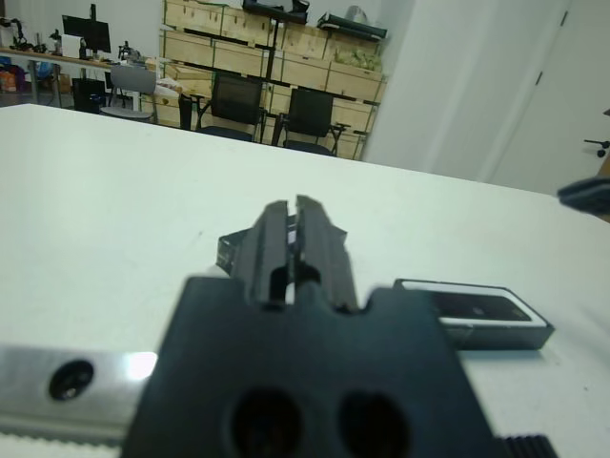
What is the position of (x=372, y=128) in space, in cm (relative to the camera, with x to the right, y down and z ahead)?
(91.5, -111.5, 307.1)

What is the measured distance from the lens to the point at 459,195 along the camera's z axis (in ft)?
1.925

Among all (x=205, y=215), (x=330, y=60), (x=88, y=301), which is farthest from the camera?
(x=330, y=60)

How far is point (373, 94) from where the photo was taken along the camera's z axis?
9.862 ft

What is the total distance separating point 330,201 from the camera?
1.325 feet

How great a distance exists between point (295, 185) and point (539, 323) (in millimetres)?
324

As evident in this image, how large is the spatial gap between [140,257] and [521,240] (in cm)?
50.5

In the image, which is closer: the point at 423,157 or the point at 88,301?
the point at 88,301

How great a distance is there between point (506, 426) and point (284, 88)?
10.654 ft

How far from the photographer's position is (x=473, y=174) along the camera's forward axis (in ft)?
9.331

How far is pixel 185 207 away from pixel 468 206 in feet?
1.624

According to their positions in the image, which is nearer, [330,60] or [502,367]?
[502,367]

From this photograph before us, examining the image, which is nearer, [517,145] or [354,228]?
[354,228]

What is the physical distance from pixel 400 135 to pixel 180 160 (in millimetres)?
2909

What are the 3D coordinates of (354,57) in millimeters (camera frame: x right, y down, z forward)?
(711, -1869, 3040)

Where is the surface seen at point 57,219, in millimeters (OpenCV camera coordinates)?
(-193, -9, 234)

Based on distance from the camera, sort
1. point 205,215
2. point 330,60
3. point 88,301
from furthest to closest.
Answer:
point 330,60, point 205,215, point 88,301

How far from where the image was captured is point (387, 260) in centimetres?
28.6

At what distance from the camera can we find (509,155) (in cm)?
258.0

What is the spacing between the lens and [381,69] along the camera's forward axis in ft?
9.705

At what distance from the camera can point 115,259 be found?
0.207 m

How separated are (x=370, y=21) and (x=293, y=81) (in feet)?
3.549

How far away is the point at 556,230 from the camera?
0.506 m
